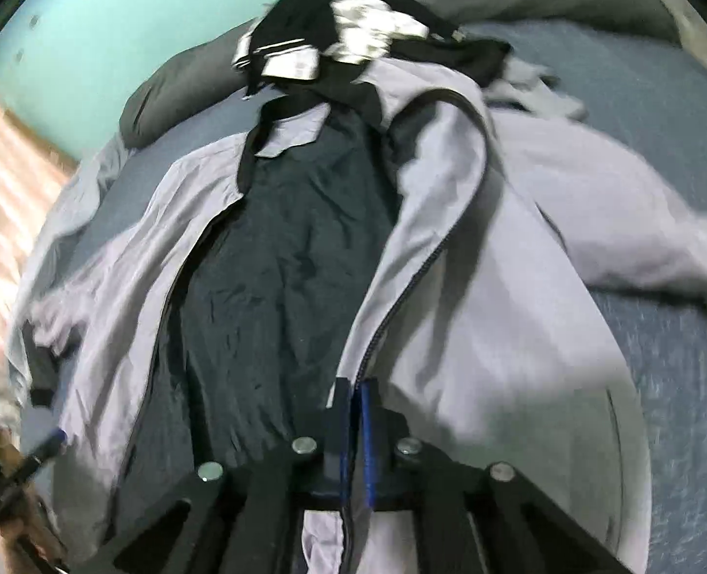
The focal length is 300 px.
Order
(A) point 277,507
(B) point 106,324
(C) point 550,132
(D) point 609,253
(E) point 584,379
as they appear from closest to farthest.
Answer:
(A) point 277,507 < (E) point 584,379 < (D) point 609,253 < (C) point 550,132 < (B) point 106,324

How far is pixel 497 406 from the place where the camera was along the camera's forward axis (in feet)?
0.41

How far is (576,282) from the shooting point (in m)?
0.13

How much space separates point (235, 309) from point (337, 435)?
186 millimetres

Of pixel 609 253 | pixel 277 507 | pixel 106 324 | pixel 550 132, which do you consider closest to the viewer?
pixel 277 507

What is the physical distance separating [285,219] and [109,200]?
90.0 centimetres

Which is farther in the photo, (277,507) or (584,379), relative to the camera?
(584,379)

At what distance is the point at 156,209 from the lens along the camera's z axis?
0.35 m

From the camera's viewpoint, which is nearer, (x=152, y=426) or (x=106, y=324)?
(x=152, y=426)

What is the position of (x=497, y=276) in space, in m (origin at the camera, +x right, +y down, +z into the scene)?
(0.077, -0.007, 0.149)

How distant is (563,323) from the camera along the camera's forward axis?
4.78 inches

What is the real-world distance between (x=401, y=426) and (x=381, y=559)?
8.8 cm

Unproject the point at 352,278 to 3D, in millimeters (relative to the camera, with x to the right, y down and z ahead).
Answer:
(-1, -6, 202)

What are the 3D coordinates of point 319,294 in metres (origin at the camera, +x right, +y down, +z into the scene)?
(-0.023, 0.005, 0.207)

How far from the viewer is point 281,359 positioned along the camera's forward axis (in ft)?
0.64

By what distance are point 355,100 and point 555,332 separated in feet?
0.97

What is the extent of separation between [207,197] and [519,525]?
40.4cm

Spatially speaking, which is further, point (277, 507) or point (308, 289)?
point (308, 289)

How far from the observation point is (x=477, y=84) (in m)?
0.27

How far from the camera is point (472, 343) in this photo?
0.14 meters

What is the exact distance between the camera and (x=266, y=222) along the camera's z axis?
0.28 metres

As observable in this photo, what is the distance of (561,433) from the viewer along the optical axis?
0.10 meters
